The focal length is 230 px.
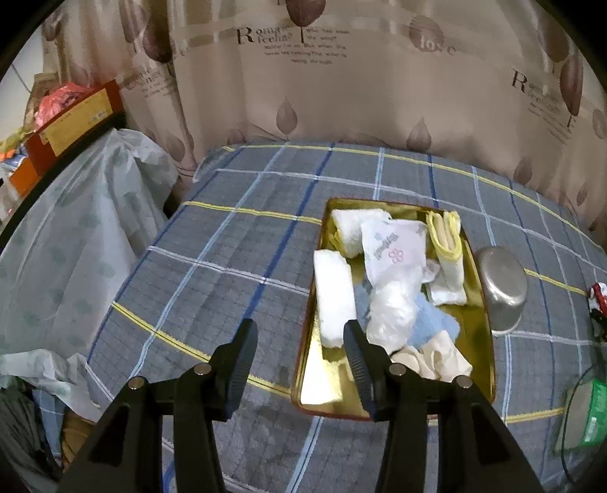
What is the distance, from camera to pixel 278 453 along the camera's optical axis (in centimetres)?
15.3

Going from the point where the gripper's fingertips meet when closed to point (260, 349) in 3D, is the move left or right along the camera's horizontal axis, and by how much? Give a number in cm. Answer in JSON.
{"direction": "left", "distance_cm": 3.9}

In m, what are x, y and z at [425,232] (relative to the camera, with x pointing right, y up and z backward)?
(0.130, 0.029, -0.215)

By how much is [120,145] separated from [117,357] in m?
0.647

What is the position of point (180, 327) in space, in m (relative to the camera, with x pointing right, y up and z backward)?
(-0.138, -0.076, -0.237)

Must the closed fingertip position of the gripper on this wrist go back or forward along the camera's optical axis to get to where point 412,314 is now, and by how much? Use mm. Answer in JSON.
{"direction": "forward", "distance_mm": 28}

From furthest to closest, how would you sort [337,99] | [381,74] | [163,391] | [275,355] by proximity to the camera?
[337,99]
[381,74]
[275,355]
[163,391]

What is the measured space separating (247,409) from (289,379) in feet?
0.164

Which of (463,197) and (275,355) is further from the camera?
(463,197)

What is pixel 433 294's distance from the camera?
224 mm

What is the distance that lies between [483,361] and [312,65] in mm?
516

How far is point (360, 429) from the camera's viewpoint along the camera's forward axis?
161mm

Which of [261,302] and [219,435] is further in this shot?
[261,302]

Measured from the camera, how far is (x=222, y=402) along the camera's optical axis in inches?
2.54

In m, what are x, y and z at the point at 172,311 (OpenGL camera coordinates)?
(-0.156, -0.062, -0.250)

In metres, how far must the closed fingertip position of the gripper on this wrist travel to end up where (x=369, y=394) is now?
0.066

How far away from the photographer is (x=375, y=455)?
14.3 cm

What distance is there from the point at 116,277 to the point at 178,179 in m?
0.398

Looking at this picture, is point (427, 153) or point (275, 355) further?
point (427, 153)

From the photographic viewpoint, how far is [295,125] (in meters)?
0.457

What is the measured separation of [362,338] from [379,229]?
5.82 inches

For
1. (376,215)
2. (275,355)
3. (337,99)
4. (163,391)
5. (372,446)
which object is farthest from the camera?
(337,99)

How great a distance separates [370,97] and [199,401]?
1.606 feet

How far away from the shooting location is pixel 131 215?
60.1 centimetres

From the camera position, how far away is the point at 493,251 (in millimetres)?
216

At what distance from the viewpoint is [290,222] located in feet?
1.067

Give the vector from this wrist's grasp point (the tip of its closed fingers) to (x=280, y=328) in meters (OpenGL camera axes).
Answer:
(-0.020, -0.035, -0.101)
